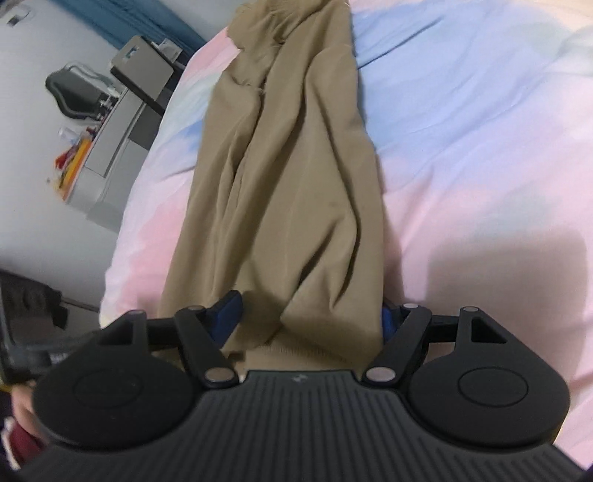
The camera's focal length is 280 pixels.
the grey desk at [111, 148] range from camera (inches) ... 42
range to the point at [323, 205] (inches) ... 7
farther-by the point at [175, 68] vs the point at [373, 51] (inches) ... 43
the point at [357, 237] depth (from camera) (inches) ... 6
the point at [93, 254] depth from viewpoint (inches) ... 48
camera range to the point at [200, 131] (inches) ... 16
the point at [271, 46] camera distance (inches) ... 13
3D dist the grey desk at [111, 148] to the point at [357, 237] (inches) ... 54
